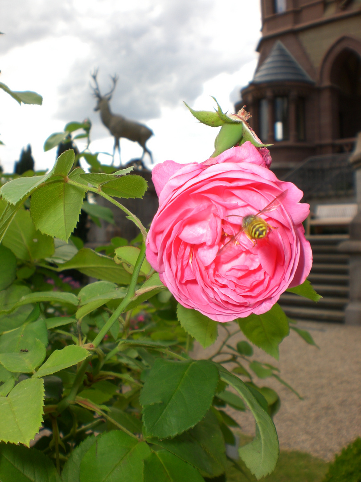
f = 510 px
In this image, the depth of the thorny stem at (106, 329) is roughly 26.3 cm.
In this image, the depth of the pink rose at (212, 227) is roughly 26.0 cm.
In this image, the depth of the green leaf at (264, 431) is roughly 26.2 cm.
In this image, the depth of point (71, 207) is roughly 27.0 cm.
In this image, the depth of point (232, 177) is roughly 25.3 cm.
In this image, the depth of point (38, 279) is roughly 31.9 cm.
